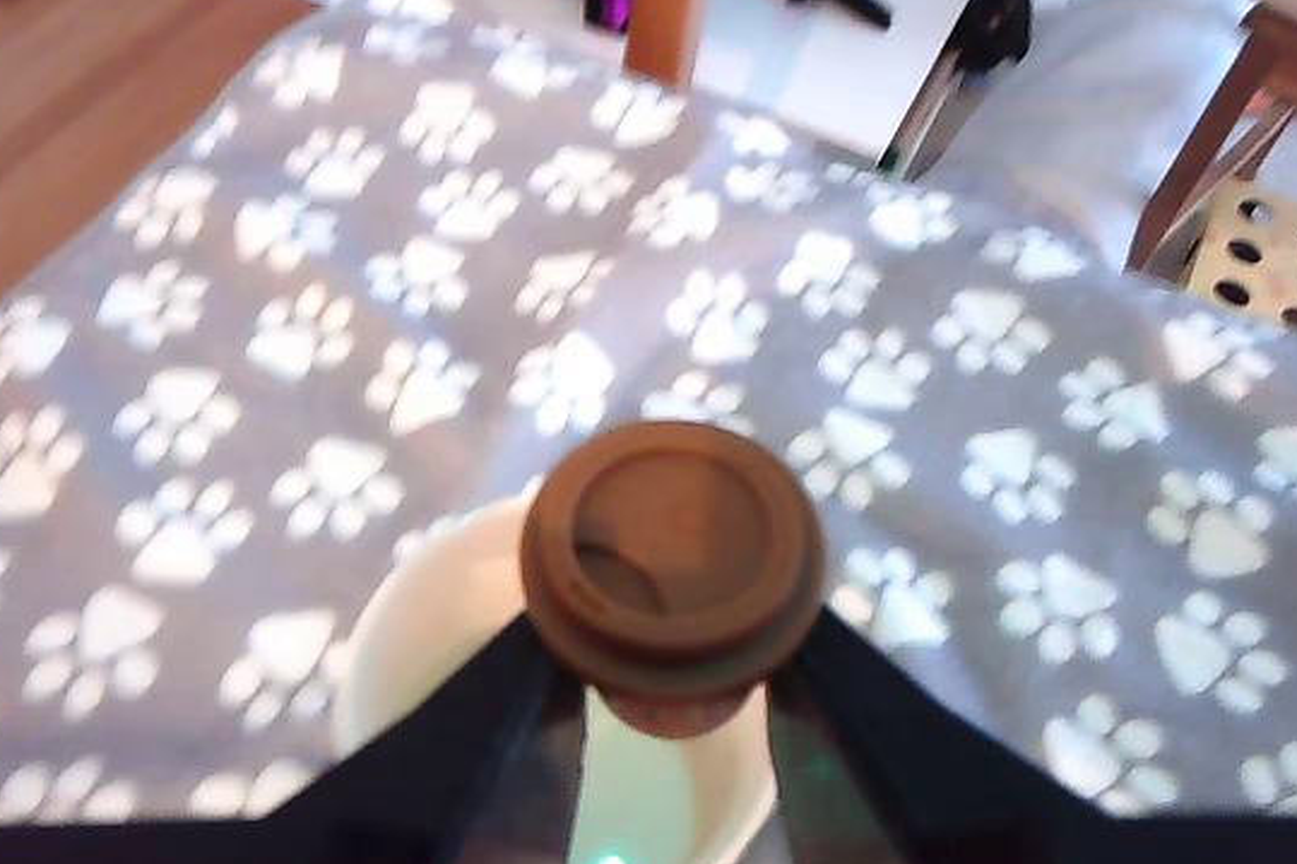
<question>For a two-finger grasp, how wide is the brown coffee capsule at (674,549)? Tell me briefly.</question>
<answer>Width-wise, the brown coffee capsule at (674,549) comes in at 2.6 centimeters.</answer>
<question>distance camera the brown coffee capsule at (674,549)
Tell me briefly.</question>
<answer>The range from the camera to the brown coffee capsule at (674,549) is 9.9 centimeters.</answer>
